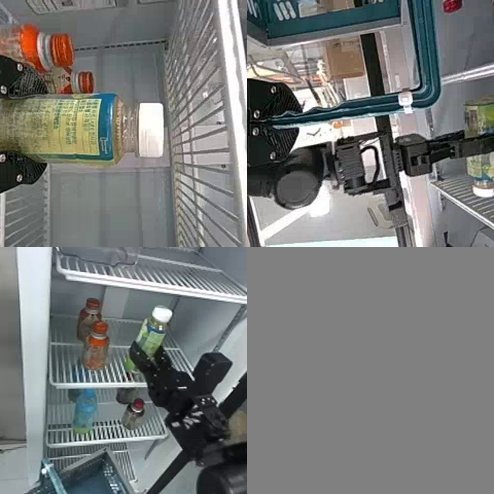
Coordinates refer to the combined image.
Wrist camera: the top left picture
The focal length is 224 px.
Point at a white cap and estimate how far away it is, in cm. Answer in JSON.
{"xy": [150, 129], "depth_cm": 15.4}
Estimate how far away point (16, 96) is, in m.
0.15
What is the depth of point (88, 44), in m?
0.50
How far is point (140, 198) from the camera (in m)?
0.49
